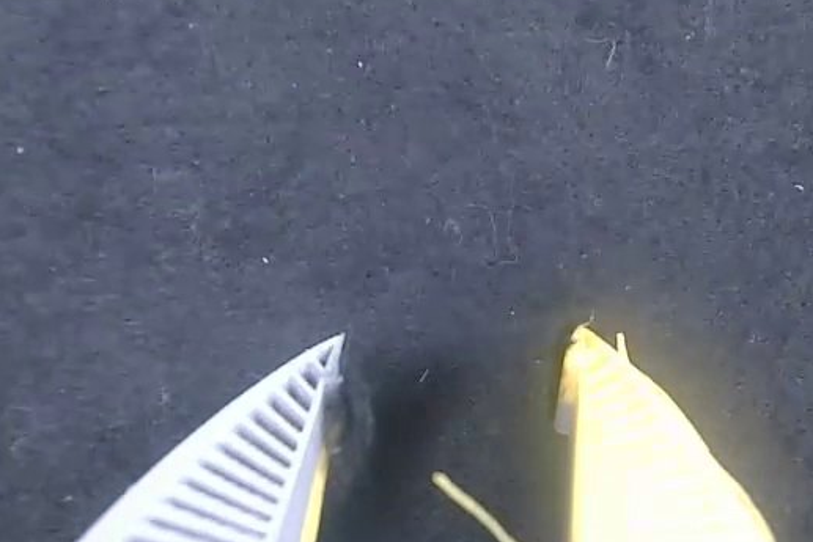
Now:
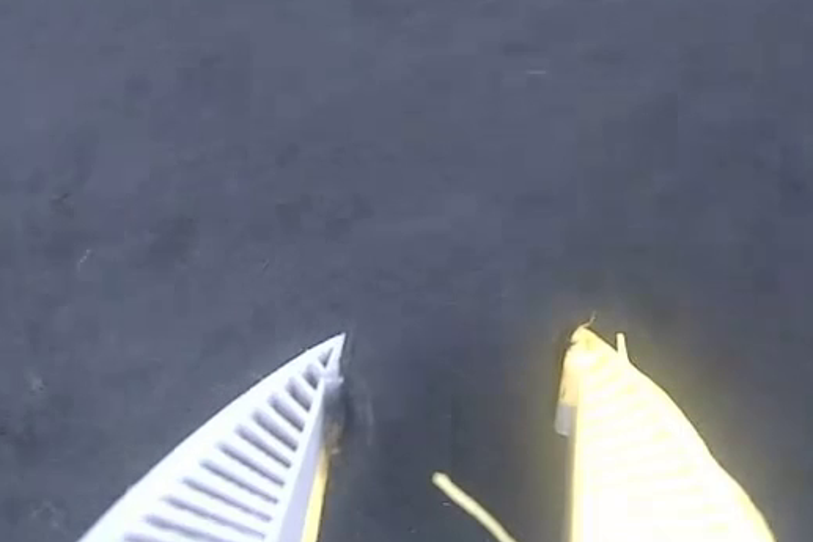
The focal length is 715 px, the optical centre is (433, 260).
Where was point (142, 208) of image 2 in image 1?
[357, 193]
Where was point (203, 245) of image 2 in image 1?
[412, 259]
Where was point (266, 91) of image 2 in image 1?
[546, 99]
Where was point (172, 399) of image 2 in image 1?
hidden
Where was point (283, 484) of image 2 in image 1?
on the gripper
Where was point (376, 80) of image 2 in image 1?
[673, 125]
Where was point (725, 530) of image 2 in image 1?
on the gripper
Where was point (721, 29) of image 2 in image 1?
out of view
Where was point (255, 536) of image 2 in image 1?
on the gripper
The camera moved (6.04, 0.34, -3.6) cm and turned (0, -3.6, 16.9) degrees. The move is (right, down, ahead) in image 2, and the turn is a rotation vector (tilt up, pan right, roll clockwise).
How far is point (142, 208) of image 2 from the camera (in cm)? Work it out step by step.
In image 1: (357, 193)
Lens distortion: small
Without the rotation = (357, 193) rotated by (0, 3.6, -16.9) degrees = (385, 212)
Disparity in x = 385 - 142 = 243 px
Pixels from centre = 385 - 433 = -48 px
Depth = (focal length · move right - pixels from centre · move ahead) / disparity = (715 · 6.04 - (-48) · (-3.6)) / 243 = (4318.6 - 172.8) / 243 = 4145.8 / 243 = 17.1 cm
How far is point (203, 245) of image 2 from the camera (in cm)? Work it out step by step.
In image 1: (412, 259)
Lens distortion: small
Without the rotation = (412, 259) rotated by (0, 3.6, -16.9) degrees = (457, 259)
Disparity in x = 457 - 203 = 254 px
Pixels from centre = 457 - 433 = 24 px
Depth = (focal length · move right - pixels from centre · move ahead) / disparity = (715 · 6.04 - 24 · (-3.6)) / 254 = (4318.6 - (-86.4)) / 254 = 4405 / 254 = 17.3 cm
